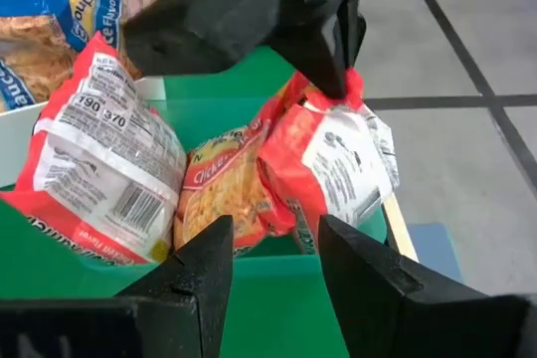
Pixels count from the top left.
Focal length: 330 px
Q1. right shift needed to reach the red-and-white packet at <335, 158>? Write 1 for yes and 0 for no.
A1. 1

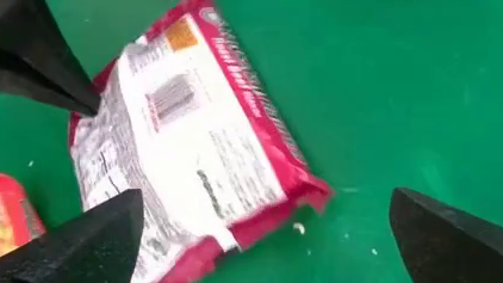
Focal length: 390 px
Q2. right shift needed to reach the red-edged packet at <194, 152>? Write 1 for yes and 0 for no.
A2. 0

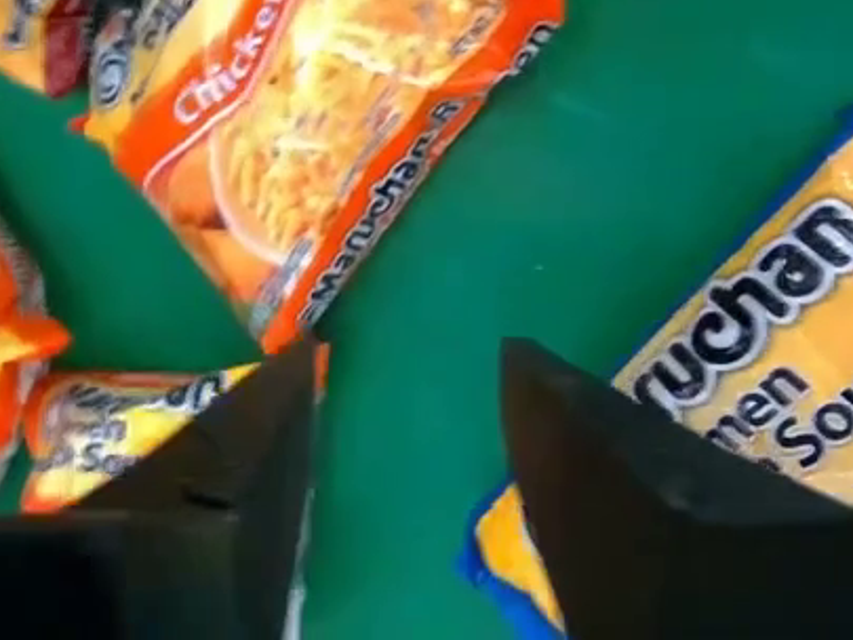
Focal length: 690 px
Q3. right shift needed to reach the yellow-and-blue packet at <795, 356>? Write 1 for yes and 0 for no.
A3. 1

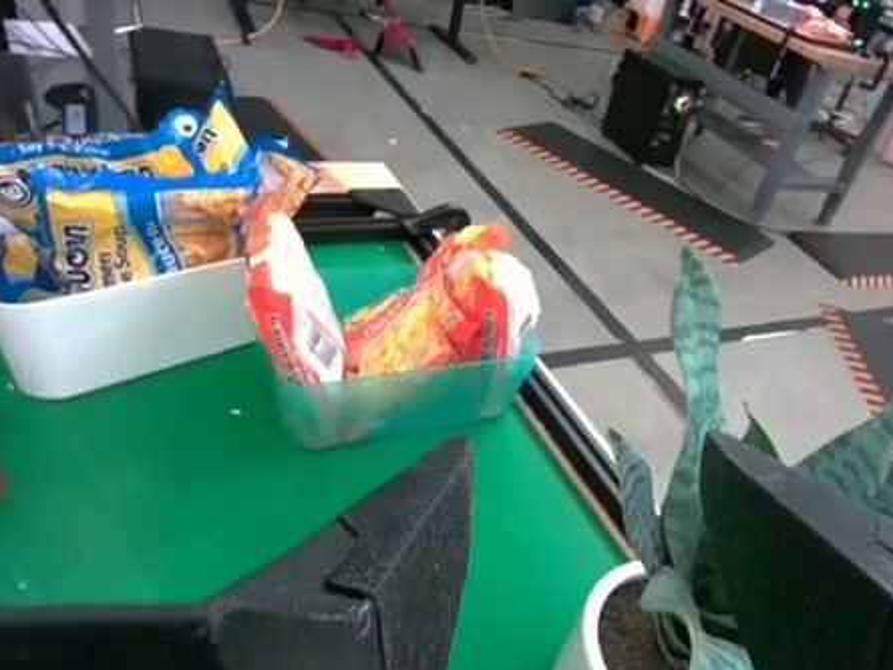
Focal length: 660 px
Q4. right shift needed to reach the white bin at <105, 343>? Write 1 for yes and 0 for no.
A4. 0

